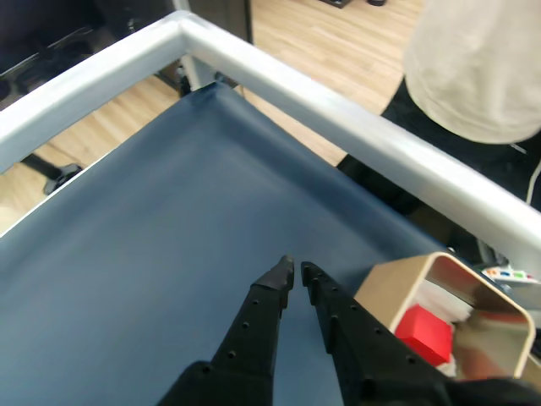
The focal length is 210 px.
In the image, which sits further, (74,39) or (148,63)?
(74,39)

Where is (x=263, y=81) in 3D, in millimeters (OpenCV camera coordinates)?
(-1, -118, 203)

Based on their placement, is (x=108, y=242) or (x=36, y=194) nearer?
(x=108, y=242)

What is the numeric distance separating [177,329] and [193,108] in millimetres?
275

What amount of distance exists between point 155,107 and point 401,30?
2.011 m

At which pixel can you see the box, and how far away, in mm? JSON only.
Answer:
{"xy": [396, 287], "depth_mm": 152}

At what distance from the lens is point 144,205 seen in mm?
245

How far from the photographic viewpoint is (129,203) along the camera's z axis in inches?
9.67

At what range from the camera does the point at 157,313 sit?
0.662 feet

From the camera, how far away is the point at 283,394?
0.583 feet

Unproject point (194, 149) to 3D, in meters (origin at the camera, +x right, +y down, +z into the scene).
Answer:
(-0.092, -0.070, 0.273)

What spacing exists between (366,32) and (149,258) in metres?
2.229

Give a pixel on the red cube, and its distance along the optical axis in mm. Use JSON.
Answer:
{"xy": [427, 333], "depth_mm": 157}

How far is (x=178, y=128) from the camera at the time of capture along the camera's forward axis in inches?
11.28

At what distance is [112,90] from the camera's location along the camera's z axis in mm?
220

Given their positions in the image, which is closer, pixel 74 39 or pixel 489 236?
pixel 489 236

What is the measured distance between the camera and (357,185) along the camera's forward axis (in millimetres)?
252

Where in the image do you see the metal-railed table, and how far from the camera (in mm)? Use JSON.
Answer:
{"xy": [356, 127], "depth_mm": 171}

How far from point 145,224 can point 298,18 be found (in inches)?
87.34

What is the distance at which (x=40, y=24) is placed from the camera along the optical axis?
1.299m
